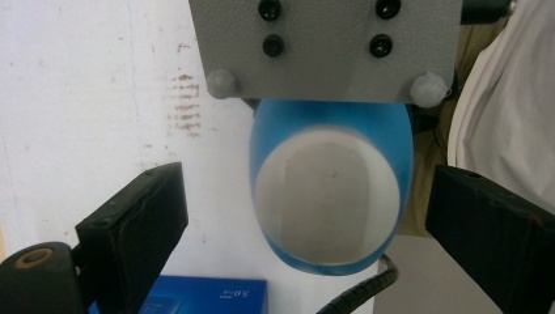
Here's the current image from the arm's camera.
Of the white cap at (327, 196) and the point at (115, 20), the one nearer the lens is the white cap at (327, 196).
The white cap at (327, 196) lies at a distance from the point at (199, 204) of about 279 millimetres.
Seen from the camera, the point at (382, 67) lies at a depth of 73 millimetres.
Between the point at (199, 204) and the point at (340, 37), the more distant from the lens is the point at (199, 204).
The straight-line distance between the point at (88, 13) and the point at (382, 67) is 372 millimetres.
The point at (228, 124) lies at roughly 332 millimetres from the camera.
The distance separating the point at (228, 124) and the point at (340, 37) is roughly 271 millimetres.
From the look of it, the point at (88, 13) is 319 millimetres from the camera.
